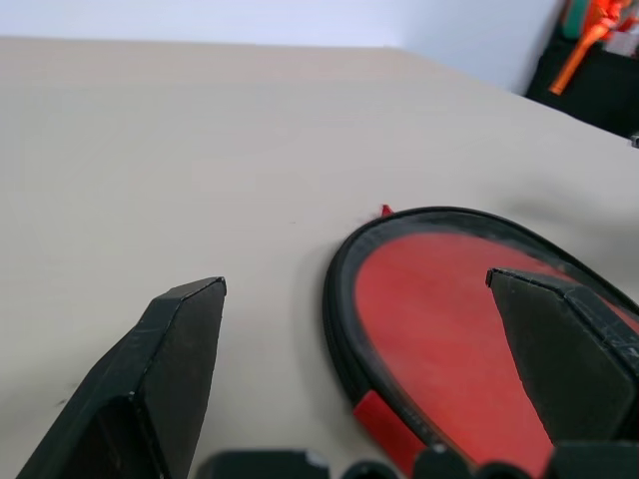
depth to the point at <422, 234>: 24.3 cm.
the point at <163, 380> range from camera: 6.6 cm.
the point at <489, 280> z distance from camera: 10.6 cm.
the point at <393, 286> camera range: 20.0 cm.
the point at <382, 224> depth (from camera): 23.8 cm.
